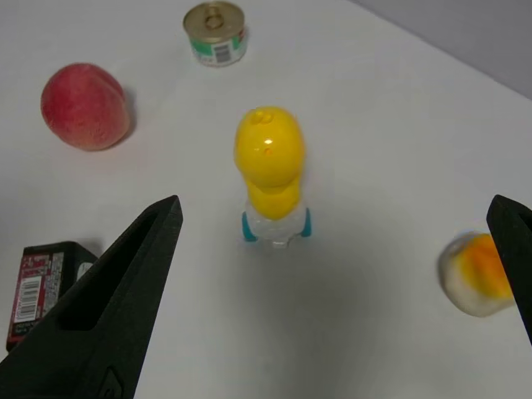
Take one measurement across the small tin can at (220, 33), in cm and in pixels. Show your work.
Actual span ≈ 6.0 cm
Endpoints: (188, 36), (244, 32)
Apparent span = sqrt((244 - 188)^2 + (36 - 32)^2) = 56 px
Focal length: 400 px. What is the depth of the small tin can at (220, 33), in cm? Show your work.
Distance = focal length * actual span / apparent span = 400 * 6.0 / 56 = 42.9 cm
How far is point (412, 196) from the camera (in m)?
0.372
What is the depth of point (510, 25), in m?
0.392
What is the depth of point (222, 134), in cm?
40.6
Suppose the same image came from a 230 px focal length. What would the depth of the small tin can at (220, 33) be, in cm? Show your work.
Distance = focal length * actual span / apparent span = 230 * 6.0 / 56 = 24.6 cm
